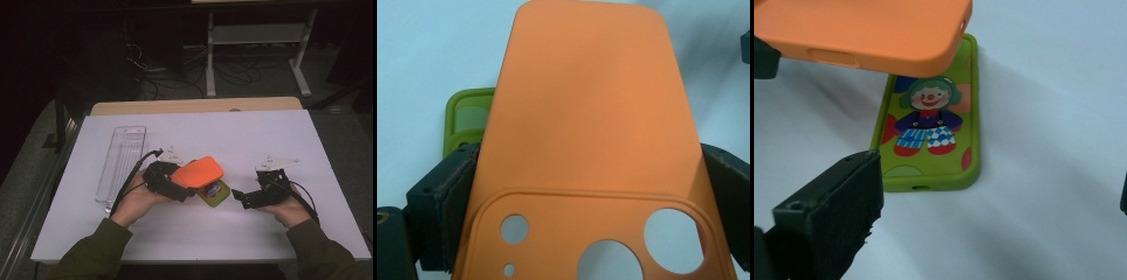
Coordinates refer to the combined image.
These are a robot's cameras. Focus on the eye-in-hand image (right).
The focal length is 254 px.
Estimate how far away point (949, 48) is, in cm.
11.8
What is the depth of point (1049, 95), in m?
0.203
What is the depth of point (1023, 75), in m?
0.218
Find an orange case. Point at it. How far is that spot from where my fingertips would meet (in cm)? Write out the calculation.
Where the fingertips would meet: pixel (996, 154), depth ≈ 11.2 cm
Orange case: pixel (855, 27), depth ≈ 12.7 cm
Ahead = object depth − fingertip depth = 12.7 − 11.2 = 1.5 cm
Right of the fingertips ≈ -7.0 cm
Down from the fingertips ≈ -6.3 cm
Distance = √(ahead² + right² + down²) = √(1.5² + (-7.0)² + (-6.3)²) = 9.5 cm
